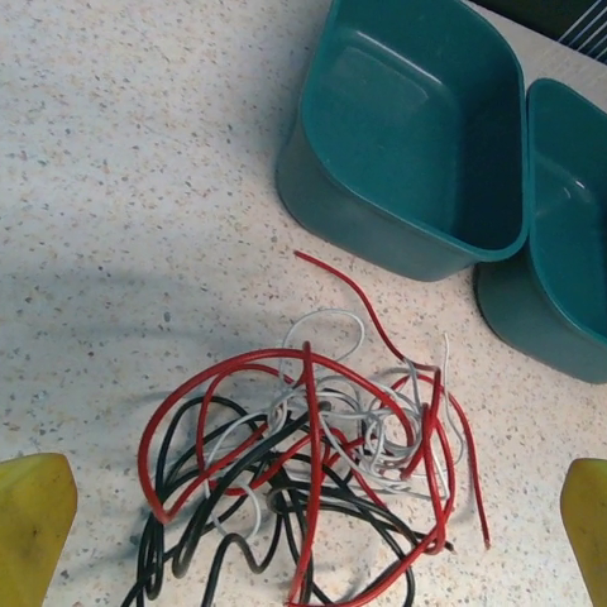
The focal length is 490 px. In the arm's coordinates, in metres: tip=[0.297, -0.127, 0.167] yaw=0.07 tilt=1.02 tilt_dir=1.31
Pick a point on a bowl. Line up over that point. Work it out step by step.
Bowl: pixel (401, 167)
Where the gripper would land: (173, 516)
Offset right in the picture ≈ 0.147 m
Offset up in the picture ≈ 0.251 m
Picture right, in the arm's axes = (cos(yaw), sin(yaw)) = (cos(0.07), sin(0.07)) = (0.998, 0.070)
Picture up, in the arm's axes = (-sin(yaw), cos(yaw)) = (-0.070, 0.998)
Move = offset right × picture right + offset up × picture up = 0.147 × (0.998, 0.070) + 0.251 × (-0.070, 0.998) = (0.129, 0.261) m
Goal = tip + move = (0.297, -0.127) + (0.129, 0.261) = (0.426, 0.134) m
Distance to move = √(0.129² + 0.261²) = 0.291 m
Lined up already (within 0.02 m)? 0.291 ≥ 0.02, so no
